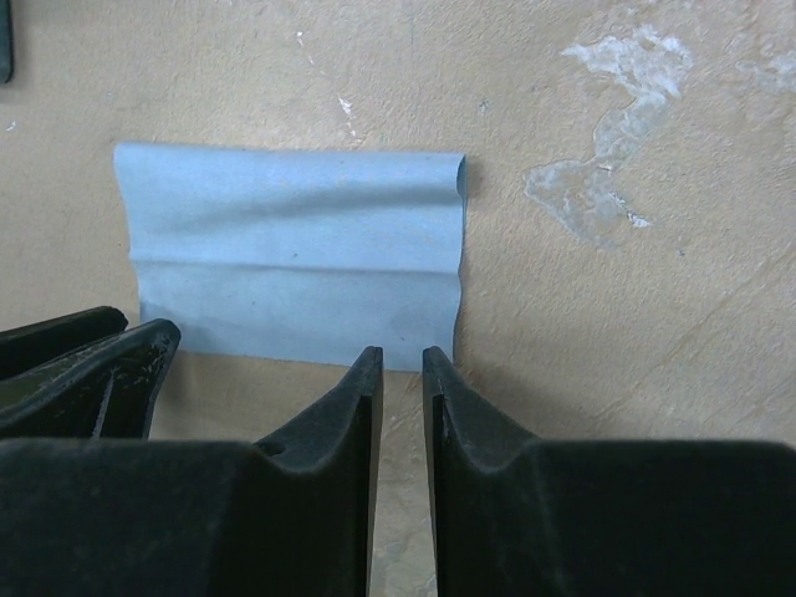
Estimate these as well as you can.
Operator: 14 centimeters wide hole, the light blue cloth pass or not
Robot: Yes.
Operator: I'd like the distance from the camera to the light blue cloth. Give it in cm. Roughly is fine. Reply in plain English.
Robot: Maybe 18 centimeters.
